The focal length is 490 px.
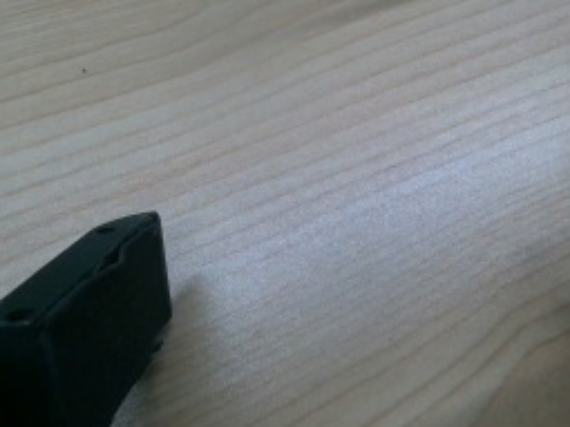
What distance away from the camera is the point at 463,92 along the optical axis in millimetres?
124

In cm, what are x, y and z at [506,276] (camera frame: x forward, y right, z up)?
(10.1, 4.8, -1.4)

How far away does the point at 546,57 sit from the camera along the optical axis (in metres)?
0.13

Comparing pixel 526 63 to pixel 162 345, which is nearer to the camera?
pixel 162 345

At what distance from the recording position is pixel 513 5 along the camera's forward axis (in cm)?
13.6

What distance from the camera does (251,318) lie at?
0.335 ft

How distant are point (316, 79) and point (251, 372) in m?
0.08

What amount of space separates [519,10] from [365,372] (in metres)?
0.11

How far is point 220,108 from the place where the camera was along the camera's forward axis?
0.417ft

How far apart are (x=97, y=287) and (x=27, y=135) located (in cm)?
7.5

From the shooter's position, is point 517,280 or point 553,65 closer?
point 517,280

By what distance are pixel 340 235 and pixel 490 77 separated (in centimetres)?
6.2

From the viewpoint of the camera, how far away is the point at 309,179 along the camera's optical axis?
11.6 centimetres

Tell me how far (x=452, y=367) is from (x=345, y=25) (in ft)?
0.32

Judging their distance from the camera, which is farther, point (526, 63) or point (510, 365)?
point (526, 63)

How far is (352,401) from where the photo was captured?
9.3 centimetres

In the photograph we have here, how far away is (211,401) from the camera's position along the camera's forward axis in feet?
0.31

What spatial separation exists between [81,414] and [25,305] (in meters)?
0.02

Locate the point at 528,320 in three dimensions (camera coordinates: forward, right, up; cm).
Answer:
(9.6, 5.1, -2.2)

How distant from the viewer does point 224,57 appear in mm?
135

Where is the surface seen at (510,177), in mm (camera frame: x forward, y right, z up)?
(112, 54, 9)
